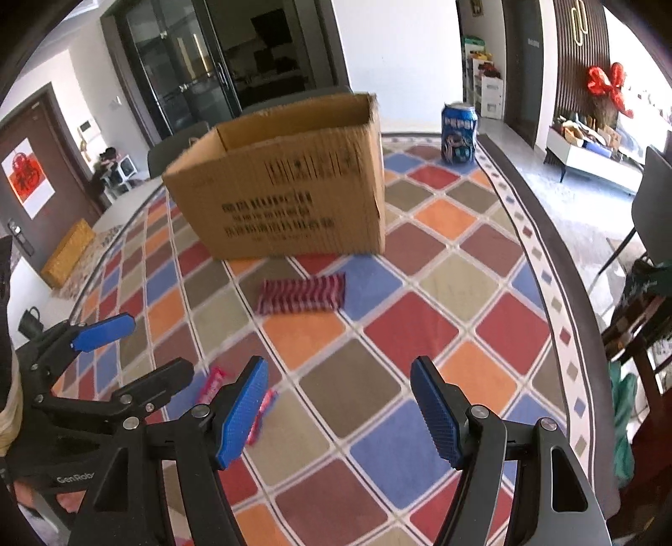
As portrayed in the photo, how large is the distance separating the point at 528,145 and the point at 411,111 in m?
1.857

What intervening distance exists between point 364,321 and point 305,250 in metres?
0.109

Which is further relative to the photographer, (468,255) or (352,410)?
(468,255)

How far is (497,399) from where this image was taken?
0.560 feet

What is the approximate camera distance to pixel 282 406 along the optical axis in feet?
0.669

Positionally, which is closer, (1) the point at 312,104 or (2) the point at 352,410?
(2) the point at 352,410

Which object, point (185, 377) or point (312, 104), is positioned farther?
point (312, 104)

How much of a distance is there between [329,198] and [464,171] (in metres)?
0.284

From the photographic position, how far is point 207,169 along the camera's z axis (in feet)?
0.676

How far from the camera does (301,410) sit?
0.200m

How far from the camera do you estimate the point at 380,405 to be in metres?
0.192

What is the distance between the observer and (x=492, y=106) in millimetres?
2229

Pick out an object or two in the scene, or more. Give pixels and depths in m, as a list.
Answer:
- striped snack pack [301,292]: 0.263 m
- Pepsi can [458,132]: 0.327 m
- open cardboard box [285,185]: 0.217 m
- checkered tablecloth [420,331]: 0.223 m
- red snack packet [211,382]: 0.214 m

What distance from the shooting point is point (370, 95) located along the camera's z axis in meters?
0.240

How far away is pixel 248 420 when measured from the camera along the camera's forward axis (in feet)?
0.283

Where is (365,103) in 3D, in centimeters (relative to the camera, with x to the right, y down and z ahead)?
(3.1, -22.7, 25.6)

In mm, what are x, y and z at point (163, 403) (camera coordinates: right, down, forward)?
(-89, 58, 99)

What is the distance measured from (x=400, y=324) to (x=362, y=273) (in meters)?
0.073
